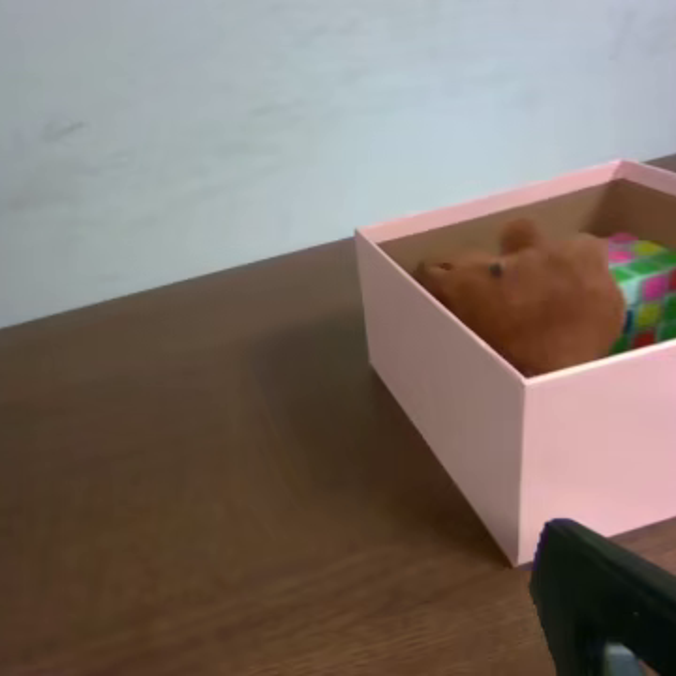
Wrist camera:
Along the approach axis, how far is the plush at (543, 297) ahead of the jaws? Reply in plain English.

The remaining forward travel before the fingers are even with the plush at (543, 297) is 9.4 inches.

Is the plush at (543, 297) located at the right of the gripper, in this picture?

Yes.

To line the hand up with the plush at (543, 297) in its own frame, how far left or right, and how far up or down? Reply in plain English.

The sideways and vertical offset from the gripper's axis to the plush at (543, 297) is 6.4 inches to the right and 2.1 inches down.

